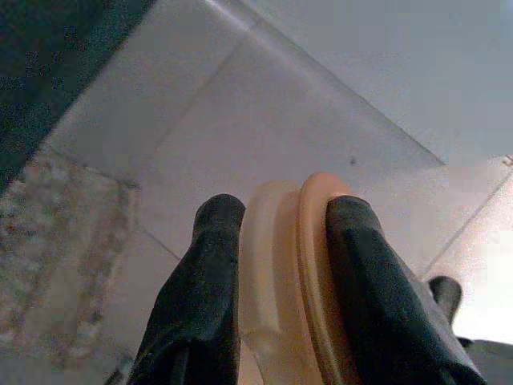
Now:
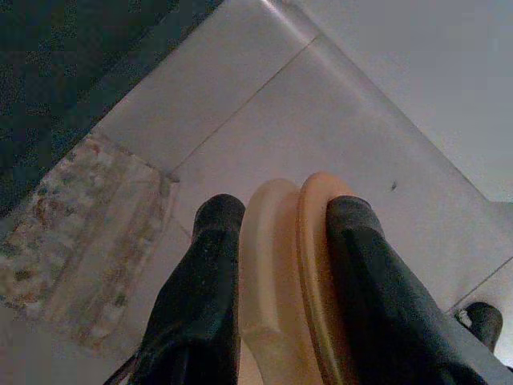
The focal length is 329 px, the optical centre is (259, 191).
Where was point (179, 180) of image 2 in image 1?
[138, 186]
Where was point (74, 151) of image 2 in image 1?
[24, 171]
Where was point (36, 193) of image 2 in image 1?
out of view
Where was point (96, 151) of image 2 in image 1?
[48, 168]
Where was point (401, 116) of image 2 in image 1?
[350, 92]
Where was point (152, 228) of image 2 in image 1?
[118, 238]
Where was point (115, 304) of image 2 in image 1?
[90, 321]
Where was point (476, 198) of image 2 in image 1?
[432, 162]
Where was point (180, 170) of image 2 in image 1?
[137, 175]
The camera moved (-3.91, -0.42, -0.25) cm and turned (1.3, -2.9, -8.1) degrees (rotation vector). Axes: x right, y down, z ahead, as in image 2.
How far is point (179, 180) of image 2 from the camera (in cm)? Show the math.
Same point in image 1: (138, 186)
Lens distortion: small
With the camera's turn undone = (138, 186) rotated by (-1.3, 2.9, 8.1) degrees = (158, 178)
Parallax in x = 158 - 179 = -21 px
Pixels from centre = 158 - 259 = -101 px
Depth = (focal length * move right - pixels from centre * move ahead) / parallax = (329 * (-3.91) - (-101) * (-0.25)) / (-21) = (-1286.39 - 25.25) / (-21) = -1311.64 / (-21) = 62.5 cm
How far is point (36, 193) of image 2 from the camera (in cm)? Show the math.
Same point in image 1: out of view, so can't triangulate
Estimated depth ~ 59.1 cm
